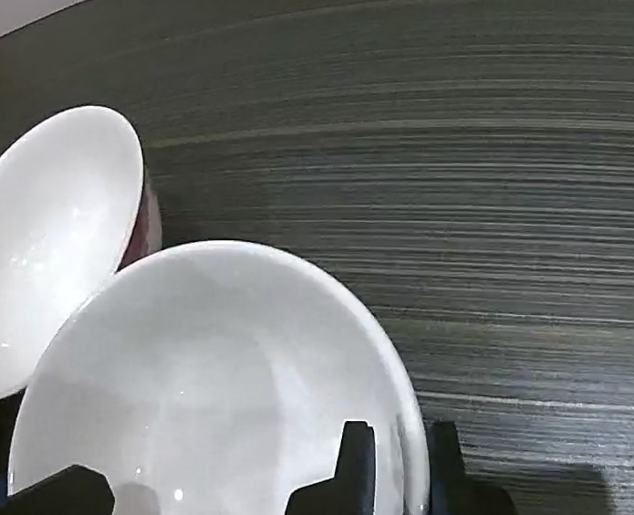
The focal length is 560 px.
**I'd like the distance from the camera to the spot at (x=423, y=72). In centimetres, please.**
21.5 centimetres

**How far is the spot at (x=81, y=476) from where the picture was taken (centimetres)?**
13.0 centimetres

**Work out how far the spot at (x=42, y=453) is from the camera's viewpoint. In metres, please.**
0.139 metres

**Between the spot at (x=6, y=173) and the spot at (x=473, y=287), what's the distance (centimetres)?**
18.9 centimetres

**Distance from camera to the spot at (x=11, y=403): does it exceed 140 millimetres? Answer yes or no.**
yes

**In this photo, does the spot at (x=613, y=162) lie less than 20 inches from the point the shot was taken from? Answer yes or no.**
yes

